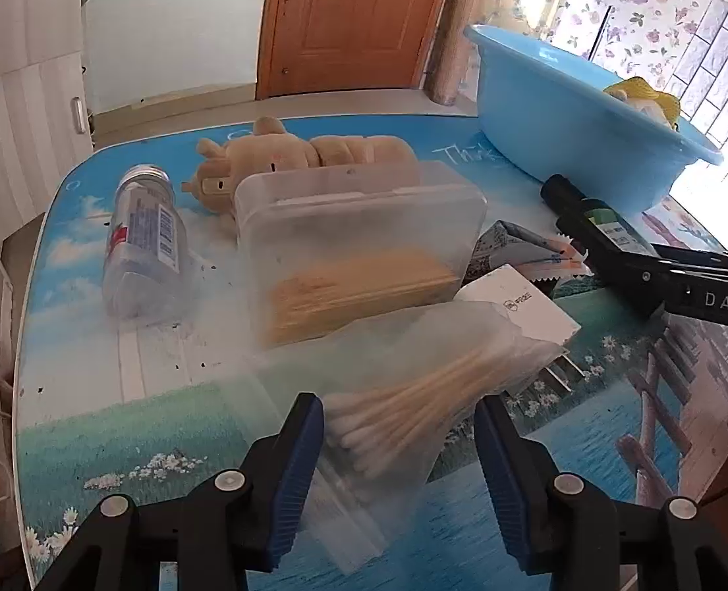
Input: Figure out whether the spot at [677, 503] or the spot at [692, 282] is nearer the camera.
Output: the spot at [677, 503]
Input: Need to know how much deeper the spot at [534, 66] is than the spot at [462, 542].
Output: 10.3 cm
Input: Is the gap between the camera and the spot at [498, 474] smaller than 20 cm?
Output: yes
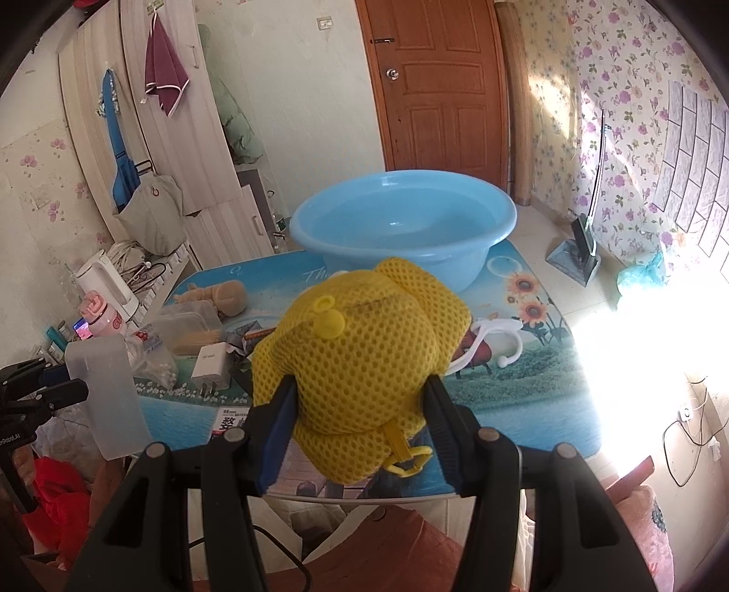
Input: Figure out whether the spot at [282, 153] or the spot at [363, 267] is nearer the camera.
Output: the spot at [363, 267]
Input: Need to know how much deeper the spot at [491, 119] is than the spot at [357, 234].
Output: 97.4 cm
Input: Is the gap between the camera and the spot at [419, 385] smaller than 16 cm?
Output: yes
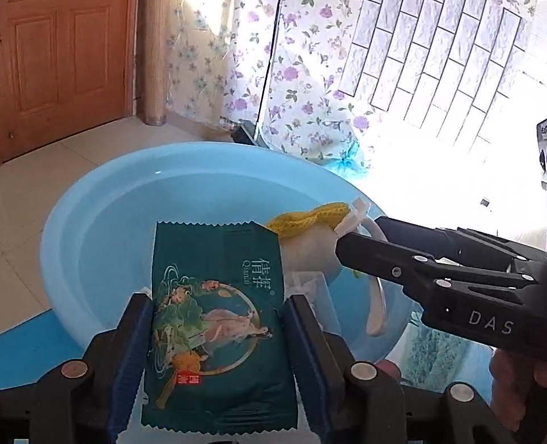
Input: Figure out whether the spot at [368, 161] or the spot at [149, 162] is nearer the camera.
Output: the spot at [149, 162]
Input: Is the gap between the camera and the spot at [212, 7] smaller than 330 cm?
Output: yes
